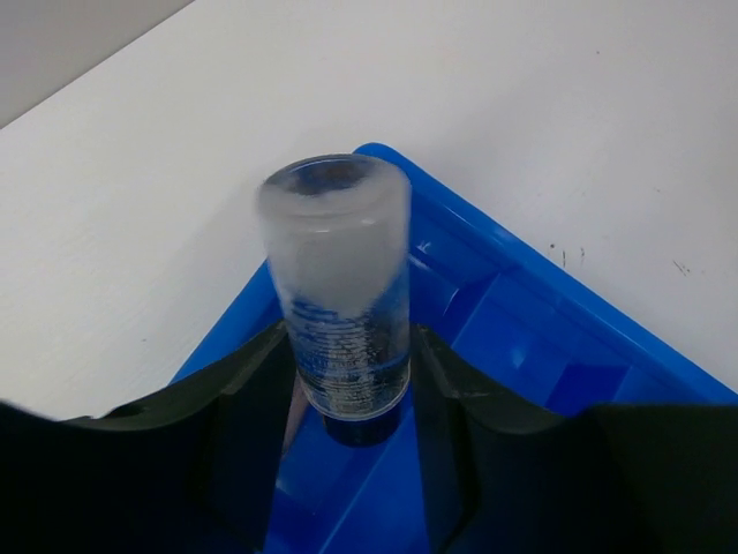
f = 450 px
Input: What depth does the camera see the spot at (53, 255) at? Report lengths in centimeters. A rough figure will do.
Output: 26
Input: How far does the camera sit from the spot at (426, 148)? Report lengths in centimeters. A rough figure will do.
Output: 30
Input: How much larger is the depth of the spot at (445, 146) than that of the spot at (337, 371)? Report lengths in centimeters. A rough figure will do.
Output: 17
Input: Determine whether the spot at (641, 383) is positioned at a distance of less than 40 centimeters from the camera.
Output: yes
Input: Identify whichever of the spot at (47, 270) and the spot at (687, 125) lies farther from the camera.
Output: spot at (687, 125)
